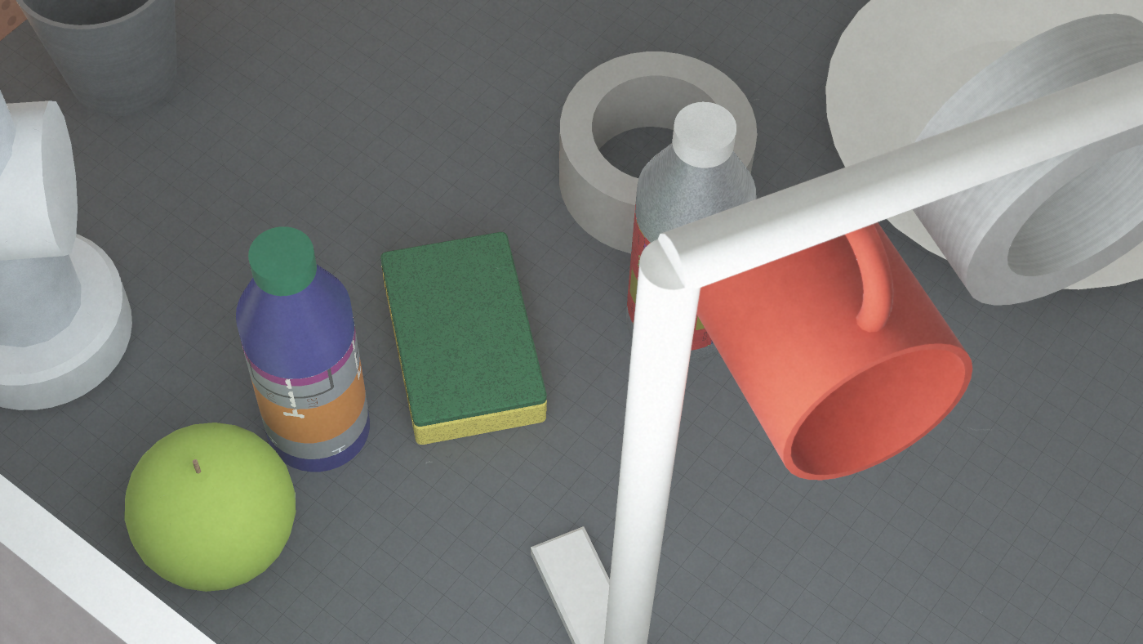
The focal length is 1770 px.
**Question:** Work out how far the sponge at (463, 338) is from the bottle at (302, 354). Answer in centimeters.
**Answer:** 13.3

**Question:** What's the distance from my viewpoint to the mug at (830, 339)? Answer in centimeters.
**Answer:** 61.2

**Question:** Find the depth of the sponge at (463, 338). Answer in centimeters.
**Answer:** 95.7

**Question:** Looking at this photo, what's the depth of point (622, 257)? Answer in centimeters.
**Answer:** 101.9

**Question:** How much distance separates the camera from point (931, 239)? Answer in centimeters.
**Answer:** 100.4

**Question:** What's the depth of point (1088, 11) in this frame? Answer in centimeters.
**Answer:** 110.6

**Question:** Please tell me the depth of point (765, 186) as seen from the camera. Answer in centimeters.
**Answer:** 104.8

**Question:** Between point (525, 43) and the bottle at (302, 354), which is further from where the shot was taken?
**Answer:** point (525, 43)

